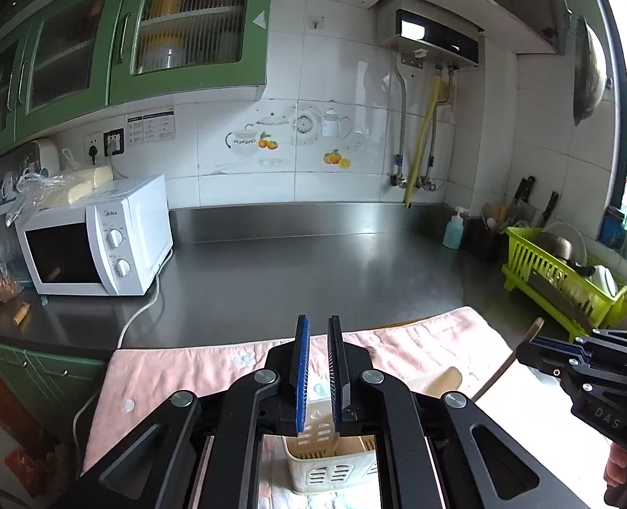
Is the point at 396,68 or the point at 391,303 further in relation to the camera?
the point at 396,68

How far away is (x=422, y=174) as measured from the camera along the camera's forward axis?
3.177ft

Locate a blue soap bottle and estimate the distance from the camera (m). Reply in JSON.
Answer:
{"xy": [453, 229], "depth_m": 0.920}

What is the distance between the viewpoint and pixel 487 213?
3.031 ft

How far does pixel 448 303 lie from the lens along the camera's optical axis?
2.034 ft

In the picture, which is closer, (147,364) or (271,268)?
(147,364)

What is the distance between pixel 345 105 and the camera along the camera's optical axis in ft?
2.673

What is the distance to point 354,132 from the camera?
86.6cm

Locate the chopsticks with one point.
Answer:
(508, 362)

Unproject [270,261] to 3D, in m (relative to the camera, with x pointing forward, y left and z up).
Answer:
(0.779, 0.125, -0.021)

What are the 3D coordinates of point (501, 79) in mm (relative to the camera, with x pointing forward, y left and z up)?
(693, -739, 696)

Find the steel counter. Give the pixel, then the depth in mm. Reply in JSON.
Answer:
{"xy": [316, 271], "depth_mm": 743}

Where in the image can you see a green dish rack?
(569, 279)

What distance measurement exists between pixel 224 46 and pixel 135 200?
41.3 cm

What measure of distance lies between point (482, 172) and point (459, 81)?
0.395 m

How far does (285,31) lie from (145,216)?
0.713 meters

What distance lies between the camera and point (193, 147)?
76.5 cm

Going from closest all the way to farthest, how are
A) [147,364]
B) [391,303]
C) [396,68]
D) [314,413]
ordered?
[314,413], [147,364], [391,303], [396,68]

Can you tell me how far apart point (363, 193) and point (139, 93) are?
0.805m

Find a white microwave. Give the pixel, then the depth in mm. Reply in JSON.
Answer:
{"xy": [98, 240], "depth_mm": 457}

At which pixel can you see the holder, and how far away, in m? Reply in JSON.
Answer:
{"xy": [329, 467], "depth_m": 0.179}

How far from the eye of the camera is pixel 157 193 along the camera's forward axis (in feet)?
2.171

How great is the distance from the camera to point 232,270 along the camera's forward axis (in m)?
0.722
